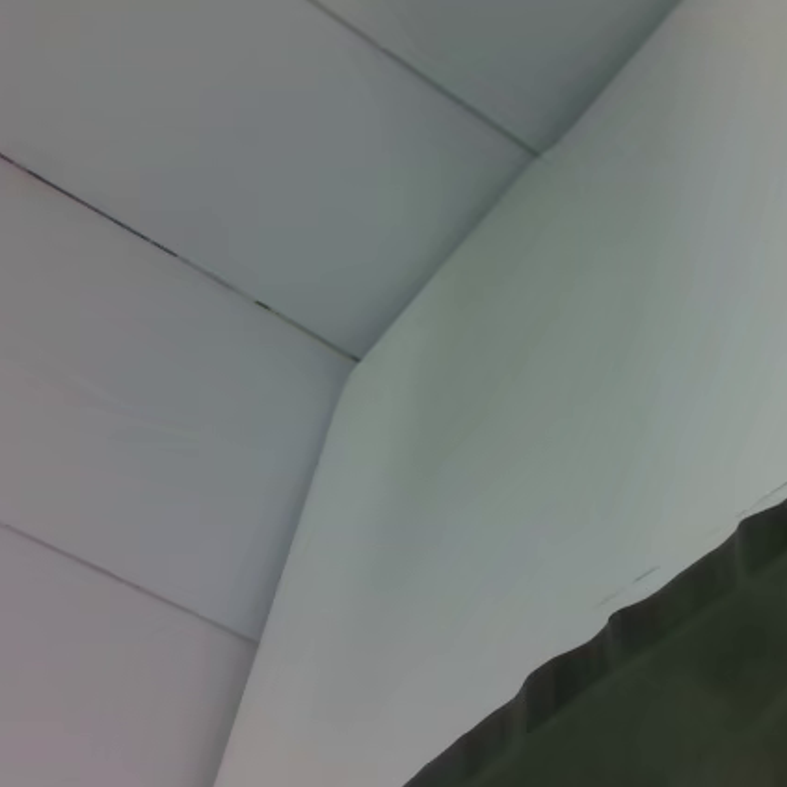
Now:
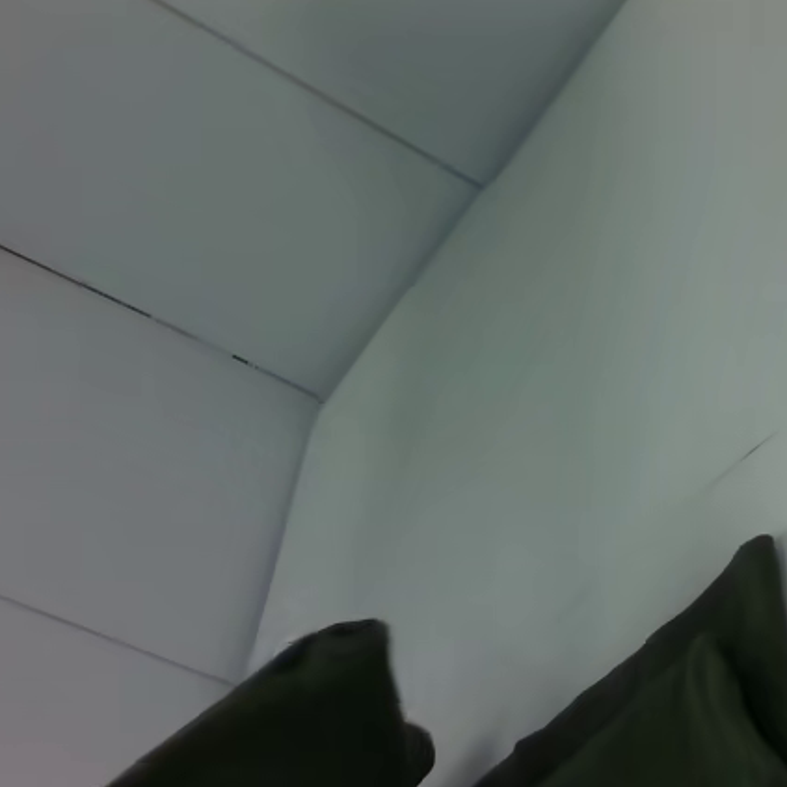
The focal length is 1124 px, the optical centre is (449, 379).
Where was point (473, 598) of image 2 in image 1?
[508, 581]
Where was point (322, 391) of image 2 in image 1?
[356, 352]
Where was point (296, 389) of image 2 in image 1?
[324, 344]
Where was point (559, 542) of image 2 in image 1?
[607, 534]
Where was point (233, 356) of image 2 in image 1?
[262, 305]
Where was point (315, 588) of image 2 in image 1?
[334, 550]
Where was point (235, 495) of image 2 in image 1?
[255, 447]
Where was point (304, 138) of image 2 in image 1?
[355, 88]
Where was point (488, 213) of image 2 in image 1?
[539, 180]
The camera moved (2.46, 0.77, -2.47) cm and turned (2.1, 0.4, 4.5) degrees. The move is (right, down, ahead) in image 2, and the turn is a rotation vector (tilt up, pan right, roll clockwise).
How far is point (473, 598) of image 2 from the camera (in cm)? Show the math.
Same point in image 1: (508, 581)
Lens distortion: small
Without the rotation = (508, 581) rotated by (-2.1, -0.4, -4.5) degrees = (518, 619)
Shift in x = 518 - 473 = 45 px
Pixels from centre = 518 - 449 = 69 px
Depth = (focal length × move right - pixels from centre × move ahead) / shift = (1124 × 2.46 - 69 × (-2.47)) / 45 = (2765.04 - (-170.43)) / 45 = 2935.47 / 45 = 65.2 cm
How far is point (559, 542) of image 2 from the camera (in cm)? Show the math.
Same point in image 1: (607, 534)
Lens distortion: small
Without the rotation = (607, 534) rotated by (-2.1, -0.4, -4.5) degrees = (613, 563)
Shift in x = 613 - 559 = 54 px
Pixels from centre = 613 - 449 = 164 px
Depth = (focal length × move right - pixels from centre × move ahead) / shift = (1124 × 2.46 - 164 × (-2.47)) / 54 = (2765.04 - (-405.08)) / 54 = 3170.12 / 54 = 58.7 cm
